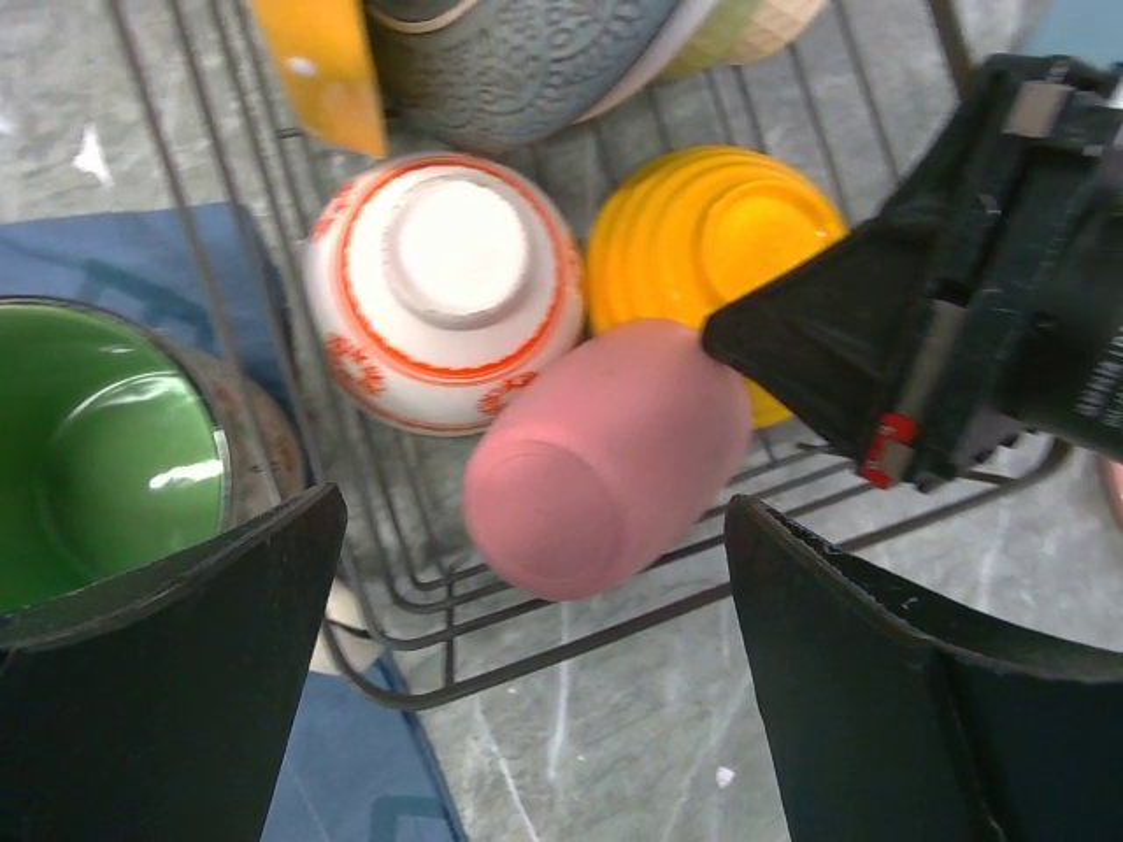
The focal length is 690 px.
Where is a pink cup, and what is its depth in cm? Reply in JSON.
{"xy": [593, 472], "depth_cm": 18.7}
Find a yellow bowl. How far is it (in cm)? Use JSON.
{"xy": [318, 42], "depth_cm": 17.0}
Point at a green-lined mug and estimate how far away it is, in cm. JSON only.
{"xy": [127, 455], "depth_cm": 26.6}
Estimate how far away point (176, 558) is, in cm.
10.2
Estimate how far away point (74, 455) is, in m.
0.26
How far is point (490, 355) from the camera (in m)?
0.24
